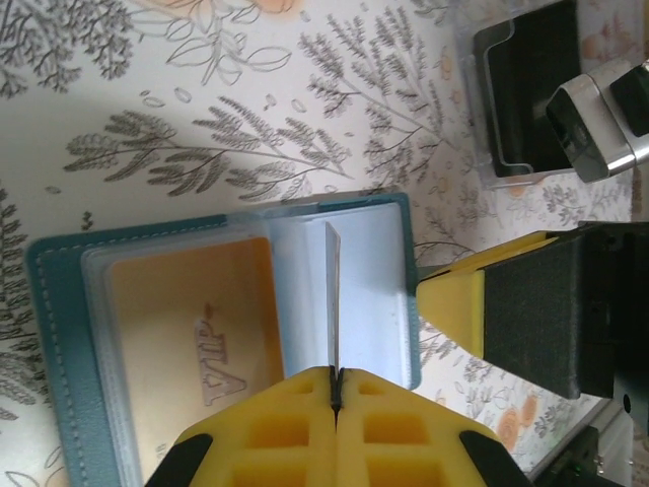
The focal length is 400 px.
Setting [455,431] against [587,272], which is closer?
[455,431]

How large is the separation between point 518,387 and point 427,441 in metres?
0.295

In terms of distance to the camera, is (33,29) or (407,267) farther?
(407,267)

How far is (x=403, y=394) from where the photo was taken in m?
0.076

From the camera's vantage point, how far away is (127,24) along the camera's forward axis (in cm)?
11.8

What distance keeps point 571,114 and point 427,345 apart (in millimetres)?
137

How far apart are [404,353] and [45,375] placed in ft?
0.487

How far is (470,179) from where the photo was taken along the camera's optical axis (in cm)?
24.9

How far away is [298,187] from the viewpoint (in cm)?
16.2

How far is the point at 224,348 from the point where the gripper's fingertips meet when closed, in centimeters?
5.1

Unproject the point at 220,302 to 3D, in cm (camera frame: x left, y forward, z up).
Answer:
(3.5, 12.9, -1.9)

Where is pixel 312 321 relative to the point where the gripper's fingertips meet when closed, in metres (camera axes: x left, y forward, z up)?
(0.008, 0.062, 0.004)

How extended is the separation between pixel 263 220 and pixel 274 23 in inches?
3.00

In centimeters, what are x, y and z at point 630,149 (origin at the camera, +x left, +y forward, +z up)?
(-11.6, 15.0, 3.6)

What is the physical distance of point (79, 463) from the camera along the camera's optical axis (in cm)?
10.4

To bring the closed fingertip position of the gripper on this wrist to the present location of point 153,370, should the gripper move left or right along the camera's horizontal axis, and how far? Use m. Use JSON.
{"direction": "left", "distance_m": 0.053}

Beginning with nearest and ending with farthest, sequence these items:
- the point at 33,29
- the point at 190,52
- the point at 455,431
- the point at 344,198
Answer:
the point at 455,431 → the point at 33,29 → the point at 190,52 → the point at 344,198

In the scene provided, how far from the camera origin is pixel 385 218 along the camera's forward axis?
0.609ft

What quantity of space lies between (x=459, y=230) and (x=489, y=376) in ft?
0.372

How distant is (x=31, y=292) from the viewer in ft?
0.332

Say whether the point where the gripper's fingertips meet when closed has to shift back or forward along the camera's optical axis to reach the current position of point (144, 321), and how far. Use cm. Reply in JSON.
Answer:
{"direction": "forward", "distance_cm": 1.8}

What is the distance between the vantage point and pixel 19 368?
0.344 feet

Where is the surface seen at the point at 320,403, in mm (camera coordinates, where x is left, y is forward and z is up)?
(1, 73, -29)

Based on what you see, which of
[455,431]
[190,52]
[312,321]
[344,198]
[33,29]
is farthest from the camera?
[344,198]

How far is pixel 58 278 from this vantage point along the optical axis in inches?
4.01

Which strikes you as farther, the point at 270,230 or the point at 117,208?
the point at 270,230

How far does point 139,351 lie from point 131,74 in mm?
83
